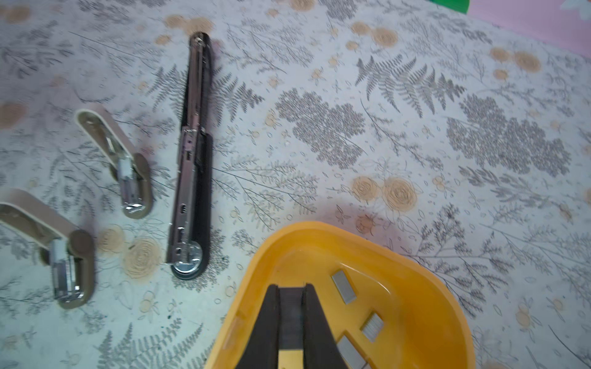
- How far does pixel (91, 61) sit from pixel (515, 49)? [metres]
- Looks like 0.639 m.
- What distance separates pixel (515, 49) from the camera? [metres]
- I'd estimate 0.323 m.
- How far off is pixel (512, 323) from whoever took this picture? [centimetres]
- About 20.2 cm.
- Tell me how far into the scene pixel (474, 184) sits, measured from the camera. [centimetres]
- About 24.9 cm from the camera.
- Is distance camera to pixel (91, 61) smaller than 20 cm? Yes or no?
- No
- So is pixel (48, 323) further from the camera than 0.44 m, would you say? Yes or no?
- No
